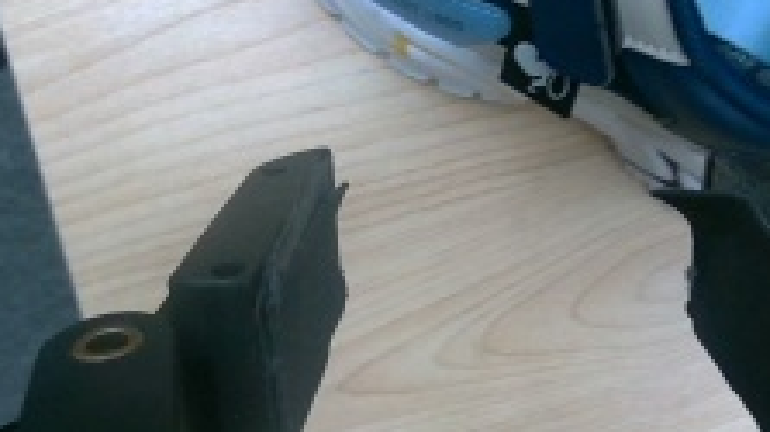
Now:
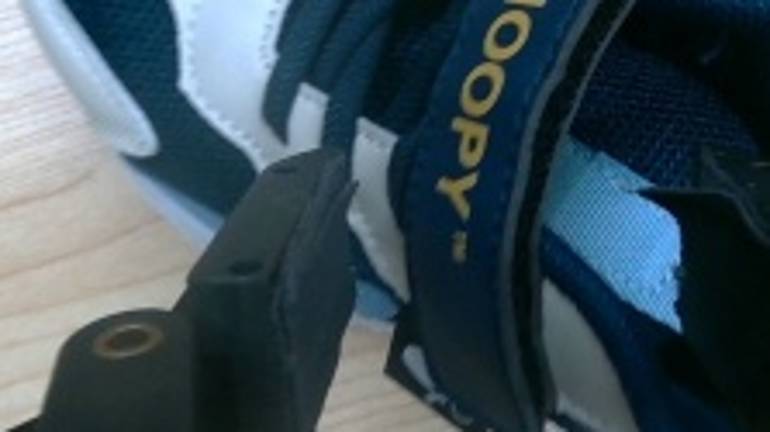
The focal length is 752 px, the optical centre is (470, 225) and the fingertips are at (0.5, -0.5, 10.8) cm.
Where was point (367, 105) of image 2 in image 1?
out of view
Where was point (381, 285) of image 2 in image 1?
[504, 2]
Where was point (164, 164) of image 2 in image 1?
out of view
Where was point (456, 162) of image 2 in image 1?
out of view
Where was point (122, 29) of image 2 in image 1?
out of view
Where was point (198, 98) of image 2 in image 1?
out of view
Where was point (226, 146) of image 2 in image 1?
out of view
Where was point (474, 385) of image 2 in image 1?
[572, 37]
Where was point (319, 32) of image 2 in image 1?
out of view
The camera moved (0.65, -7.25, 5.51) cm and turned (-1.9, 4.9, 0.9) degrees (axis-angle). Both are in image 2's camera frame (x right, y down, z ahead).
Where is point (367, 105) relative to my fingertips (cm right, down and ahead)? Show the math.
Match in image 1: out of view, so can't triangulate
Depth by eye ≈ 12.4 cm
Right of the camera = (x - centre x) × depth / focal length = (367 - 470) × 12.4 / 752 = -1.7 cm
Down from the camera = (y - centre y) × depth / focal length = (105 - 225) × 12.4 / 752 = -2.0 cm
From the fingertips = (right, down, depth) - fingertips = (-1.7, -2.0, 12.4) - (0.5, -0.5, 10.8) = (-2.2, -1.5, 1.6) cm
Between the fingers? no
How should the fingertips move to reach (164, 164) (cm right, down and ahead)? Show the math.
Match in image 1: out of view, so can't triangulate
Depth by eye ≈ 13.8 cm
Right of the camera = (x - centre x) × depth / focal length = (164 - 470) × 13.8 / 752 = -5.6 cm
Down from the camera = (y - centre y) × depth / focal length = (164 - 225) × 13.8 / 752 = -1.1 cm
From the fingertips = (right, down, depth) - fingertips = (-5.6, -1.1, 13.8) - (0.5, -0.5, 10.8) = (-6.1, -0.6, 3.0) cm
Between the fingers? no
